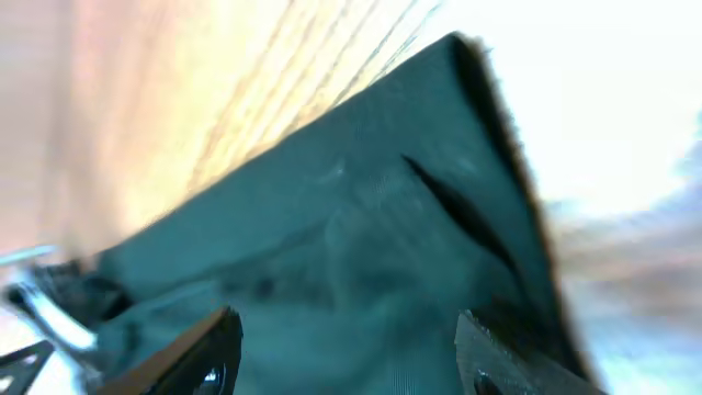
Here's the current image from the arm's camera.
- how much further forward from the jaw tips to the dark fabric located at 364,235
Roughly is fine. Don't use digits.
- Two inches
